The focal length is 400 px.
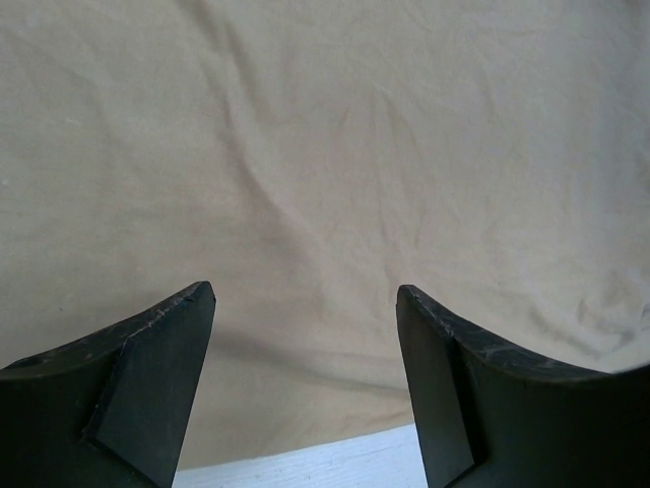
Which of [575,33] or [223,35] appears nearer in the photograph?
[223,35]

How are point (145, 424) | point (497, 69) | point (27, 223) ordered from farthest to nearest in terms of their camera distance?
point (497, 69) > point (27, 223) > point (145, 424)

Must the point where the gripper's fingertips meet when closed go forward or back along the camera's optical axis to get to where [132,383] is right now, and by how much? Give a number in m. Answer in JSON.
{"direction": "back", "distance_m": 0.062}

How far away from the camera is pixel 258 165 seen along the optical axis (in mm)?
200

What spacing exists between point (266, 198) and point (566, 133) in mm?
253

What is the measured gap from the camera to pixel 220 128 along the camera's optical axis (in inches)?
7.58

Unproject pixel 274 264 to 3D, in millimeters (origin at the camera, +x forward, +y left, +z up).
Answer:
(204, 22, -9)

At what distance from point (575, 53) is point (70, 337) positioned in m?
0.40

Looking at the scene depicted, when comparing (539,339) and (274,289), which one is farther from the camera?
(539,339)

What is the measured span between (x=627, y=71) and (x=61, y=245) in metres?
0.45

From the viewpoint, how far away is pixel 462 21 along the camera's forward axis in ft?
0.86

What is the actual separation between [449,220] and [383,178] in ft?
0.18

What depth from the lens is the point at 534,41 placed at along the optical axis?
294mm

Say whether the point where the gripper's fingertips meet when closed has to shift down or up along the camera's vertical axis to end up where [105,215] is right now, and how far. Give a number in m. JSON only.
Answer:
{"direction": "up", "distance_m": 0.031}

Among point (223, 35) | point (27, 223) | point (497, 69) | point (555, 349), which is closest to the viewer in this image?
point (27, 223)

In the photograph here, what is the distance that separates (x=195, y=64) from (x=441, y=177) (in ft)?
0.51

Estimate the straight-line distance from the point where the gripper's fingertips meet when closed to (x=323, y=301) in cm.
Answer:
6.8

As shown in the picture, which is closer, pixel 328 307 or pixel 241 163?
pixel 241 163

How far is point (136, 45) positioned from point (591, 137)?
0.34 meters

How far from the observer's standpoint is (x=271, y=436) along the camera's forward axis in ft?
0.66

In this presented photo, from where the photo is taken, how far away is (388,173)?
0.23 m

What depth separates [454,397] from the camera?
8.7 centimetres

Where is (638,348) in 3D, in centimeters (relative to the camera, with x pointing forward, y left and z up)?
(35.2, -28.6, -8.9)

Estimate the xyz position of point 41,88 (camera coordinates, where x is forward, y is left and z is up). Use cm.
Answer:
(16.1, 11.3, 6.5)

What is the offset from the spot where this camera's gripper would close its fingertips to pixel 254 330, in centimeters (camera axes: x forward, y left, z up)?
(4.9, 2.6, -2.5)

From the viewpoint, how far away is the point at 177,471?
0.18 meters

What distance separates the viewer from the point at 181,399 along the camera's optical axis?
4.63 inches
